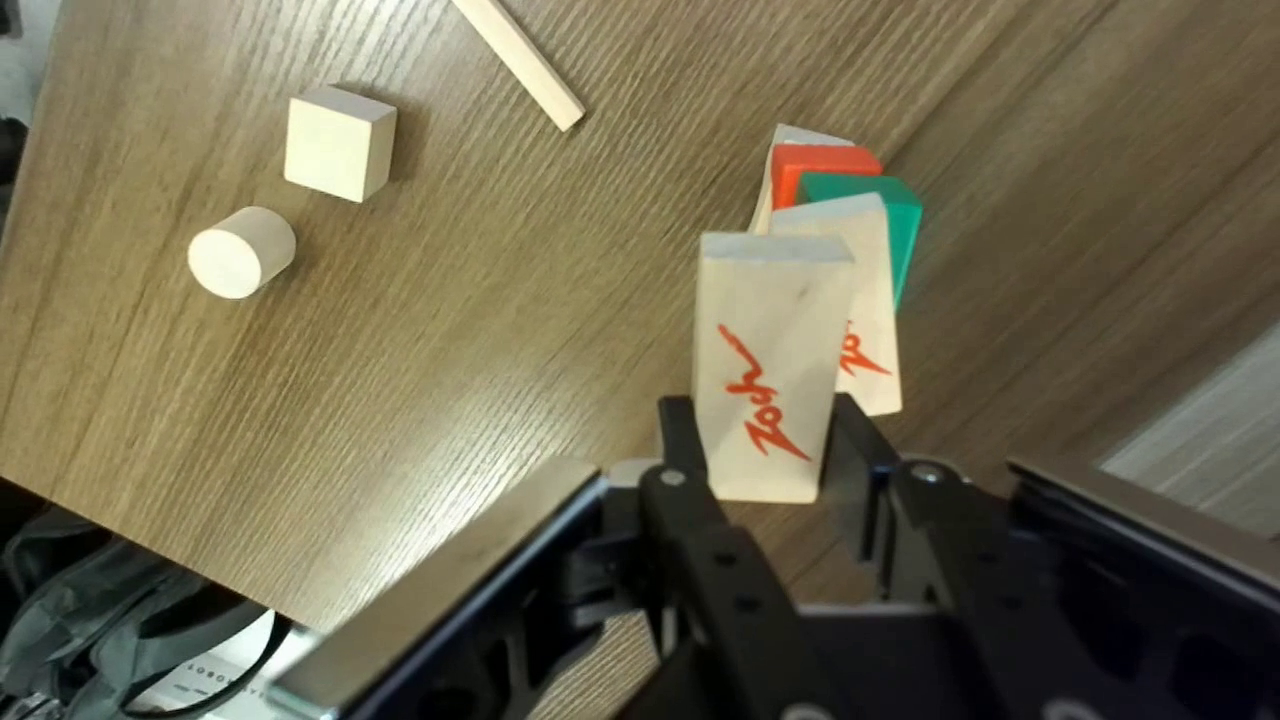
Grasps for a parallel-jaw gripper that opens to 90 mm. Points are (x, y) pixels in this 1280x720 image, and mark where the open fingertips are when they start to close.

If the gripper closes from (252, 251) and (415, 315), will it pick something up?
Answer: No

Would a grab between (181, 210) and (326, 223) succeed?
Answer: Yes

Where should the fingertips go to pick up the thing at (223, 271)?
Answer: [[215, 191], [298, 293]]

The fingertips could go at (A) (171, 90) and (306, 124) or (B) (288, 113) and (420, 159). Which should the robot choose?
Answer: B

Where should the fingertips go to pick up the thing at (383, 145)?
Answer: [[256, 86], [450, 181]]

